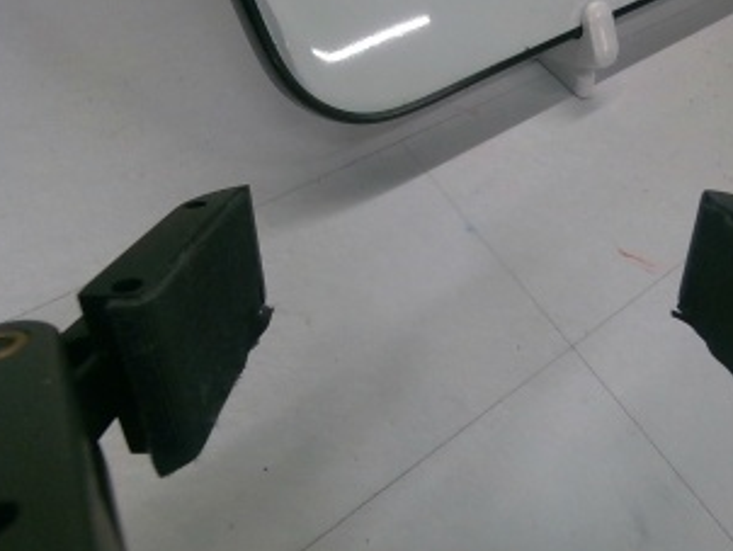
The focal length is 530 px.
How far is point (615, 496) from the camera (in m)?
0.141
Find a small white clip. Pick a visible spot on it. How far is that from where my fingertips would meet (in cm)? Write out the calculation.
Where the fingertips would meet: at (465, 244), depth ≈ 10.8 cm
Small white clip: at (583, 54), depth ≈ 19.6 cm
Forward = object depth - fingertip depth = 19.6 - 10.8 = 8.8 cm
Right of the fingertips ≈ 4.8 cm
Down from the fingertips ≈ -7.5 cm
Distance = sqrt(forward^2 + right^2 + down^2) = sqrt(8.8^2 + 4.8^2 + (-7.5)^2) = 12.5 cm
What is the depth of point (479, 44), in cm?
16.9
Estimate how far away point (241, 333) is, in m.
0.090
